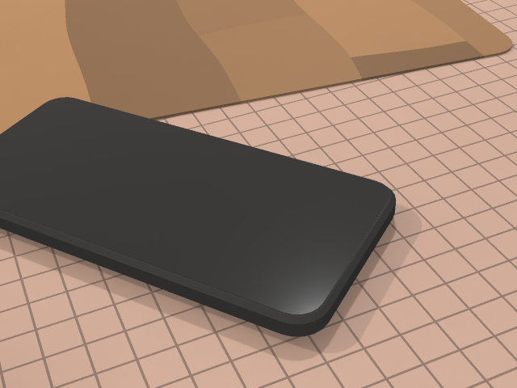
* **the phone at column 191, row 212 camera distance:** 25 centimeters.
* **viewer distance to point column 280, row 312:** 21 centimeters.
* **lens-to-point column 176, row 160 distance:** 27 centimeters.
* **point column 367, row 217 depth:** 24 centimeters.
